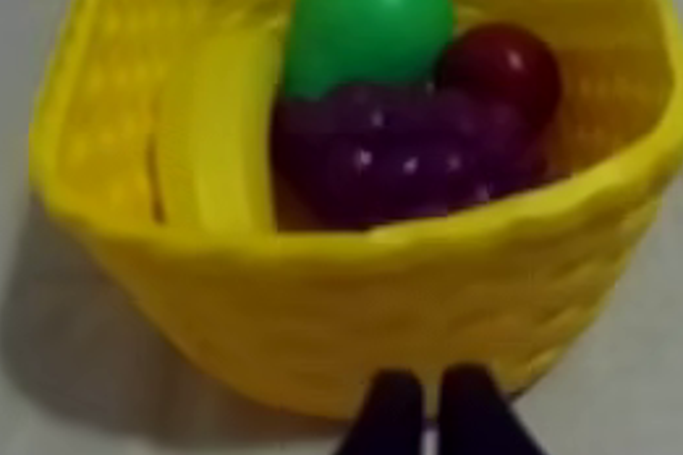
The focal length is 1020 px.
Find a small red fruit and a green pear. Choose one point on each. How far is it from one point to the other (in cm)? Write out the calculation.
Small red fruit: pixel (503, 66), depth: about 36.8 cm
Green pear: pixel (370, 19), depth: about 37.0 cm
Offset in the image plane: about 5.2 cm
Depth offset = 37.0 - 36.8 = 0.2 cm
Total distance = sqrt(offset in the image plane^2 + depth offset^2) = sqrt(5.2^2 + 0.2^2) = 5.2 cm
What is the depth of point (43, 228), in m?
0.384
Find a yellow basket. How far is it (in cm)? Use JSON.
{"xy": [310, 302], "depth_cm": 24.3}
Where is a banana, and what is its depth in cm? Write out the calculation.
Pixel: (218, 124)
Edges: (158, 127), (268, 132)
Span in the image = sqrt((268 - 158)^2 + (132 - 127)^2) = 110 px
Real span: about 3.9 cm
Depth = focal length * real span / span in the image = 1020 * 3.9 / 110 = 36.2 cm
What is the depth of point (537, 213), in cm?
23.7
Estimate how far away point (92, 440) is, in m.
0.311
